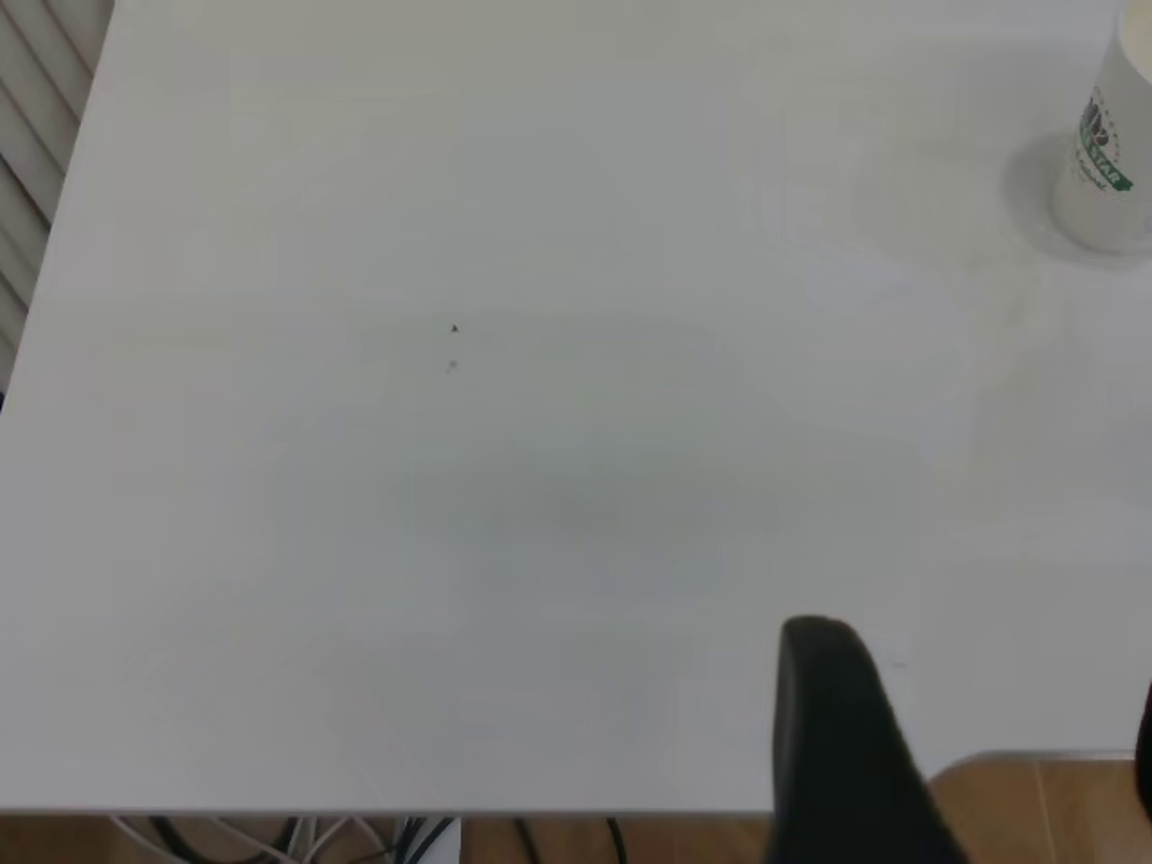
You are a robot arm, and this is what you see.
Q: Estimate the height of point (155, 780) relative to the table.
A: Its height is 0.0 inches.
